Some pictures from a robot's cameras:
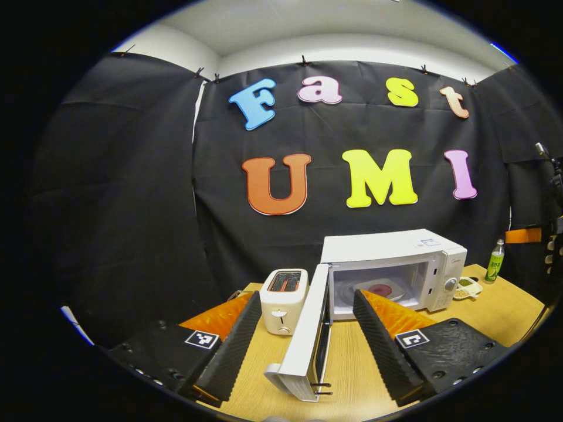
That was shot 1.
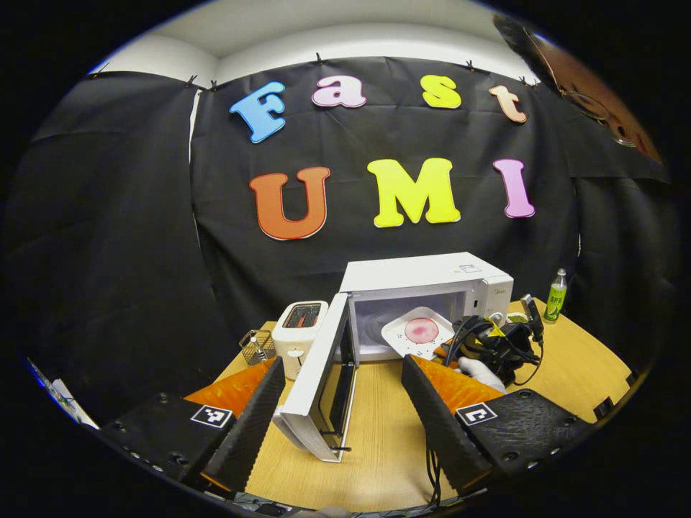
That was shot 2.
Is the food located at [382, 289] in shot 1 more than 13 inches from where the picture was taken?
yes
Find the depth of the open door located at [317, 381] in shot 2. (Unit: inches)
8.2 inches
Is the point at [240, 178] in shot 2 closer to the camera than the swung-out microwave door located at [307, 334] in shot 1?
no
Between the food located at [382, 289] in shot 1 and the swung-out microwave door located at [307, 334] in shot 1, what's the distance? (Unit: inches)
17.1 inches
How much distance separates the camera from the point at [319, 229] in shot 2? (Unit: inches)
31.4 inches
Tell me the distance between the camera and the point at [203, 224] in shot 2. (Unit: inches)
29.6 inches
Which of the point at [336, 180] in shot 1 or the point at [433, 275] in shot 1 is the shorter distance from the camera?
the point at [433, 275] in shot 1
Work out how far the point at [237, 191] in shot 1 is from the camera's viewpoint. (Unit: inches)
31.6 inches
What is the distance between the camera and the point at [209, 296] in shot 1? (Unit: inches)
30.4 inches
